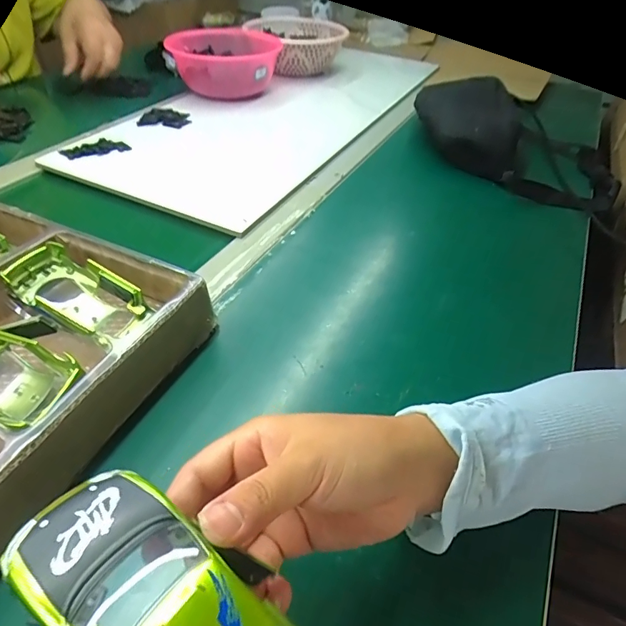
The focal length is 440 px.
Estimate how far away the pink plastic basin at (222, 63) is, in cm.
76.8
